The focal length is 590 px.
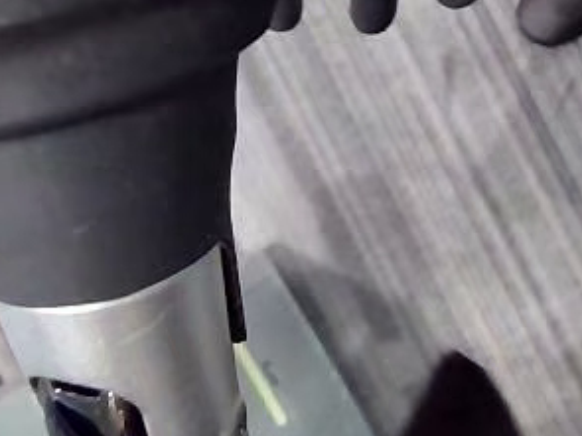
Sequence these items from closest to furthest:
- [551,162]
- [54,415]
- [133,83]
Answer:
[133,83] < [54,415] < [551,162]

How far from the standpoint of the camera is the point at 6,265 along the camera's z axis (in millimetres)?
63

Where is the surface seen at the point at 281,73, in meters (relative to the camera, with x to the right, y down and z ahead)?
(-0.010, -0.154, 0.622)

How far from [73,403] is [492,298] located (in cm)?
57.4

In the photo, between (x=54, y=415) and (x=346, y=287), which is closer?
(x=54, y=415)

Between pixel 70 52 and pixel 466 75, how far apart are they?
0.555 metres

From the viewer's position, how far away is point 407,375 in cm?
64.9

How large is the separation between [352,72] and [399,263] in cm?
20.2

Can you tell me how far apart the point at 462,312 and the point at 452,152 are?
0.161 m

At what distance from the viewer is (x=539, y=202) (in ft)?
1.844

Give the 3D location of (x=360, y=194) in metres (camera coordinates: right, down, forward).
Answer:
(0.072, -0.026, 0.622)

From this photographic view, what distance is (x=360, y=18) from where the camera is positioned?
187mm

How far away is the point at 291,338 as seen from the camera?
0.609m

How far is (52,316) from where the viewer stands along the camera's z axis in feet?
0.216

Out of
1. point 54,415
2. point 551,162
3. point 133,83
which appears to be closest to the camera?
point 133,83

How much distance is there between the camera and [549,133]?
545 millimetres

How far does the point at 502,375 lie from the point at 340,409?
0.163 m

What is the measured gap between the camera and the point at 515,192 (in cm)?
56.7

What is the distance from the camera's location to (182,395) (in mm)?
74

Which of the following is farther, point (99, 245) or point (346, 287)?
point (346, 287)

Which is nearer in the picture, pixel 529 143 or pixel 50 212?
pixel 50 212

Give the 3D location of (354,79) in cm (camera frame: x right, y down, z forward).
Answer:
(6.4, -14.1, 59.6)

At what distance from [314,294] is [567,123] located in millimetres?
308
